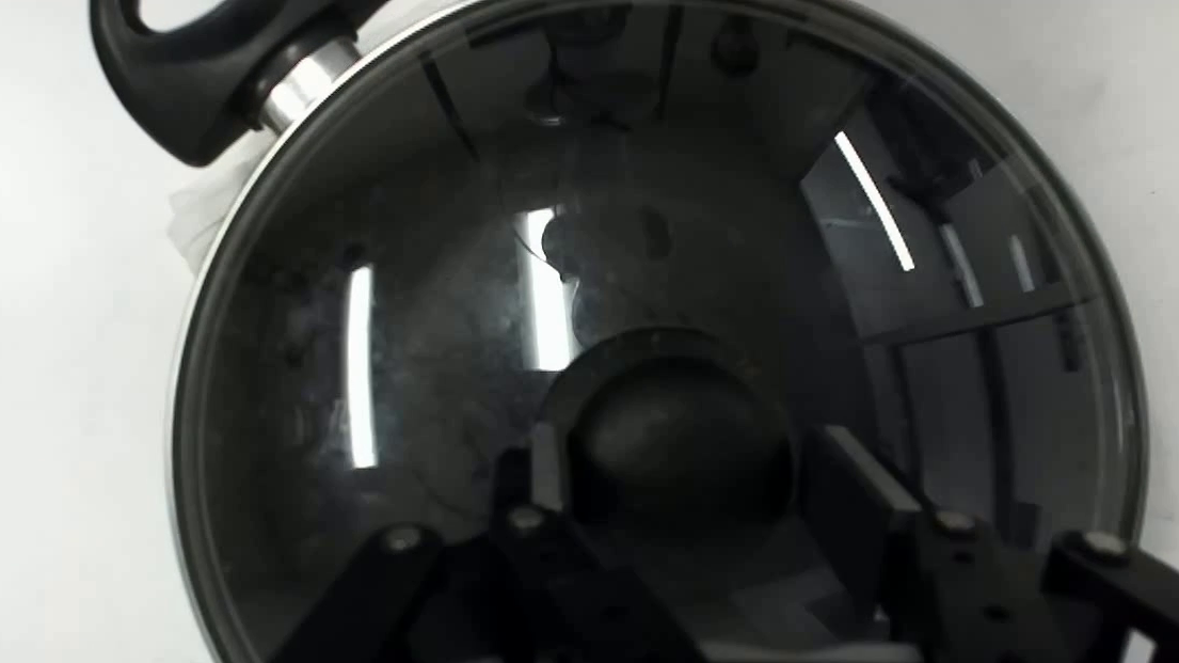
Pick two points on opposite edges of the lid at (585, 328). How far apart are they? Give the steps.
Actual span ≈ 23.9 cm
Edges: (184, 353), (1117, 296)
Span in the image = √((1117 − 184)² + (353 − 296)²) = 935 px
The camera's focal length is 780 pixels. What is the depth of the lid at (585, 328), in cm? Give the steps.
Depth = focal length × actual span ÷ span in the image = 780 × 23.9 ÷ 935 = 19.9 cm
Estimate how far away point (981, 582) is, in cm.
10.3
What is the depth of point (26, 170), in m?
0.304
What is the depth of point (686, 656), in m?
0.088
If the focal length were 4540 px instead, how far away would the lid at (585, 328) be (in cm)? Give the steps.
Depth = focal length × actual span ÷ span in the image = 4540 × 23.9 ÷ 935 = 116.0 cm
